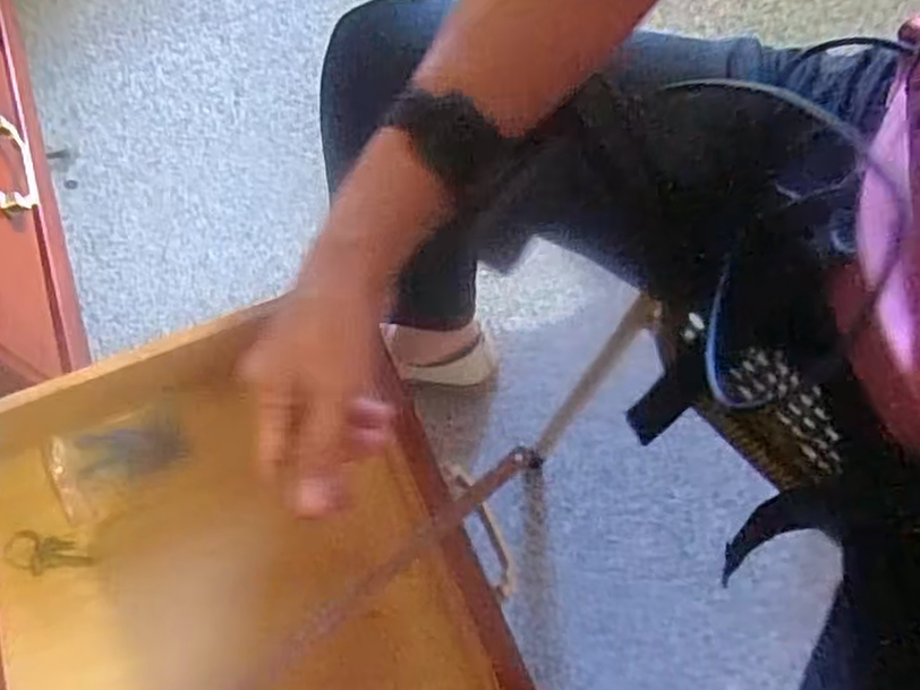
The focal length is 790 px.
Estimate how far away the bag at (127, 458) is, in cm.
66.7
